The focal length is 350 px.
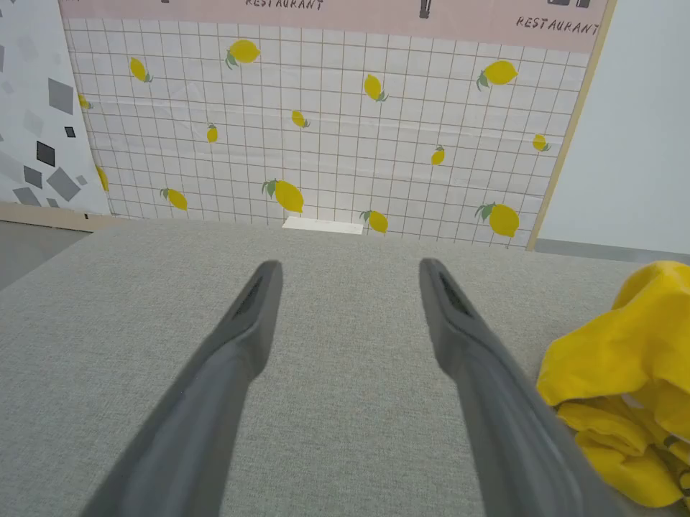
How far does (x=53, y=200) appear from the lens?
3.442 ft

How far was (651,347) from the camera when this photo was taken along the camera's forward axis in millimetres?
189

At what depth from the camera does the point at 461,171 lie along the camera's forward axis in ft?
2.908

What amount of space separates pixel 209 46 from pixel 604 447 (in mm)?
969

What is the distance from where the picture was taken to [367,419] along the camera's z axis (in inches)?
8.95

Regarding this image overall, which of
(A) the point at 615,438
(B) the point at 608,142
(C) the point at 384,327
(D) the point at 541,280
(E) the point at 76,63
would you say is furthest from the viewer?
(B) the point at 608,142

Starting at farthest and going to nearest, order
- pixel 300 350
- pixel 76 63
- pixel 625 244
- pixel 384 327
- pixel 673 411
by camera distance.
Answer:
pixel 625 244 > pixel 76 63 > pixel 384 327 > pixel 300 350 > pixel 673 411

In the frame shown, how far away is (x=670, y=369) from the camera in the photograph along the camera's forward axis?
174 mm

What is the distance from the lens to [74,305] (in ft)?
1.010

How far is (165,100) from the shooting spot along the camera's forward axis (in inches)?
34.02

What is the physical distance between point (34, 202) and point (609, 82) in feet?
5.634

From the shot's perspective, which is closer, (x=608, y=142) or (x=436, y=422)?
(x=436, y=422)

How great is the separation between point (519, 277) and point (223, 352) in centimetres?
38.4

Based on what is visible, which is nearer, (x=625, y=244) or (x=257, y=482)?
(x=257, y=482)

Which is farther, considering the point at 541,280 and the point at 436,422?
the point at 541,280

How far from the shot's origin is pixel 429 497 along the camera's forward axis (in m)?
0.192

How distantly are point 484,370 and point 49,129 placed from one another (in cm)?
126.9

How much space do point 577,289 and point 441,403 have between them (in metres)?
0.236

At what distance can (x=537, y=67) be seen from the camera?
0.754m

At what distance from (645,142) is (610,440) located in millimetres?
1117

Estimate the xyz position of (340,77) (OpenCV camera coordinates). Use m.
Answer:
(-0.012, -0.422, 0.804)

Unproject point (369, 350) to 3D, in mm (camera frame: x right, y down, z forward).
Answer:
(19, 71, 275)

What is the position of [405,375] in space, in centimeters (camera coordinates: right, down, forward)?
(4.3, 8.5, 25.7)
